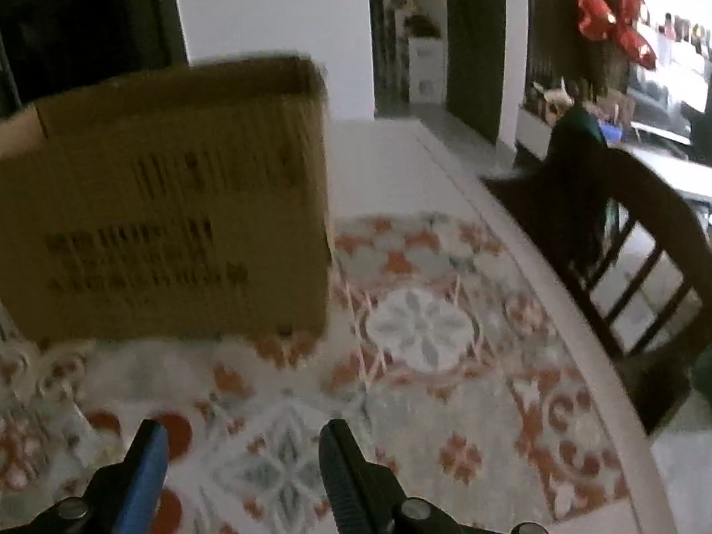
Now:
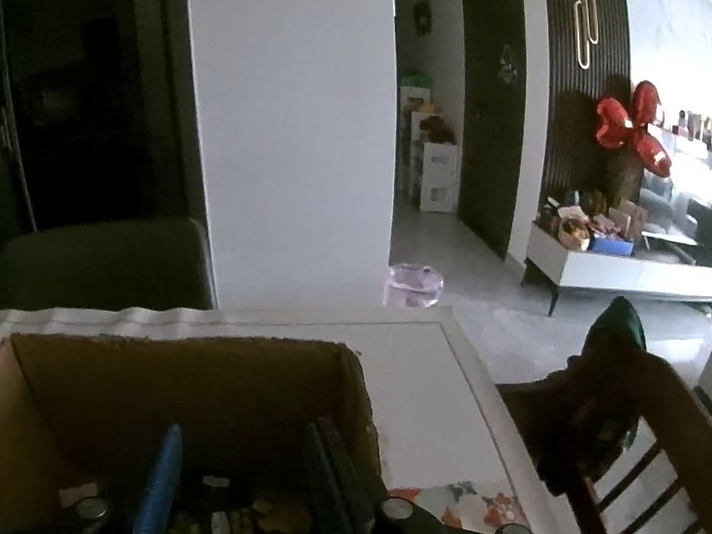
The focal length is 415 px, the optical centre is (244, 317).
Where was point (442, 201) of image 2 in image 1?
[430, 93]
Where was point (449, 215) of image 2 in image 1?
[439, 107]
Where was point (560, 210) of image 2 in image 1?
[546, 94]
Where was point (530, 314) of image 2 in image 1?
hidden
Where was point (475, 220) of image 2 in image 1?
[465, 111]
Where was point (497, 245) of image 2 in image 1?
[487, 132]
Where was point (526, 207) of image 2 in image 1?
[513, 94]
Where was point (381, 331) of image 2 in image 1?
[354, 135]
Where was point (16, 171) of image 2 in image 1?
[8, 89]
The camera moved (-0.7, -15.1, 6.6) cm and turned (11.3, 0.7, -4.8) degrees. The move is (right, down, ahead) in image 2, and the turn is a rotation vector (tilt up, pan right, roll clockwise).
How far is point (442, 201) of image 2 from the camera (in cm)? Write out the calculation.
Match in image 1: (430, 93)
Lens distortion: too large to triangulate
Depth by eye ≈ 302.6 cm
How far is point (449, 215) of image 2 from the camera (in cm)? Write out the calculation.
Match in image 1: (439, 107)
Lens distortion: too large to triangulate
Depth by eye ≈ 307.6 cm
